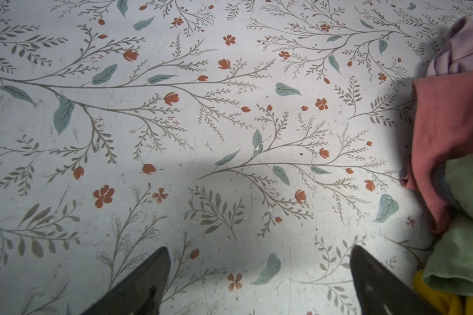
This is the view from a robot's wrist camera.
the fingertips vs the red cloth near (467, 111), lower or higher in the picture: lower
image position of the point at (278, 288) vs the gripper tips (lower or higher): lower
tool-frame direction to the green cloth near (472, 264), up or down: down
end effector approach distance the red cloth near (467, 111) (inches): 4.0
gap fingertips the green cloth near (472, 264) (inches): 5.9
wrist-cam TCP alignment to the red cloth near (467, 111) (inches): right by 7.7, then up by 1.7
